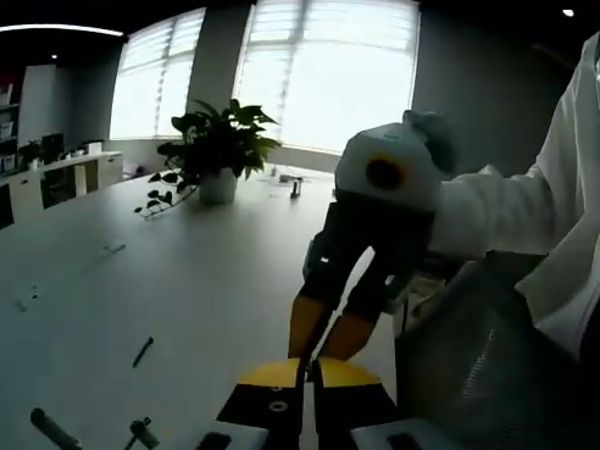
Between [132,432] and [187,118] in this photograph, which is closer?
[132,432]

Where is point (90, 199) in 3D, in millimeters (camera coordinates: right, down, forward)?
(-816, -121, 762)

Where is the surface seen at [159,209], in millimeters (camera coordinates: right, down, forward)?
(-448, -58, 735)

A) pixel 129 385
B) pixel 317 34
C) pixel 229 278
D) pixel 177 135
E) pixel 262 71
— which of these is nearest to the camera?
pixel 129 385

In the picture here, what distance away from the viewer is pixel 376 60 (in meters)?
2.05

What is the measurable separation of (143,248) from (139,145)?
334.6 cm

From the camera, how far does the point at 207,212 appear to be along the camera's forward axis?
74.9 cm

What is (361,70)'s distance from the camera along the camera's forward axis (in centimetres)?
211.9

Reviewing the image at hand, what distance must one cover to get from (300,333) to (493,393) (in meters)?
0.21

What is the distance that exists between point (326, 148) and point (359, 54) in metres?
1.04

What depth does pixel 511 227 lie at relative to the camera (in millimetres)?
212

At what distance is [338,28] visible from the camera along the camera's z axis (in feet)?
6.66

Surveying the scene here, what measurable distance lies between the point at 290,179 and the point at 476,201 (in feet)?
3.97

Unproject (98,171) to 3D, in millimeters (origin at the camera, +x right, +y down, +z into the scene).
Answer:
(-2335, -682, 2279)

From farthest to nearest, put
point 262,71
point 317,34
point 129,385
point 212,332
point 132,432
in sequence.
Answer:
point 262,71
point 317,34
point 212,332
point 129,385
point 132,432

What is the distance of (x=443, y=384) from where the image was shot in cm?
21.8

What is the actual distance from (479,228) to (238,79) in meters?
2.79

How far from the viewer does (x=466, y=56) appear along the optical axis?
1715mm

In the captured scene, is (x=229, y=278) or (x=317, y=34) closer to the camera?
(x=229, y=278)

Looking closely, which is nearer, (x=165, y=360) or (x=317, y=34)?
(x=165, y=360)

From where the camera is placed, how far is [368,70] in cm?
209.9

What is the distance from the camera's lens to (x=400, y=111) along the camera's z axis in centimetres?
214.5

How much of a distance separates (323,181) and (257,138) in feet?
2.59
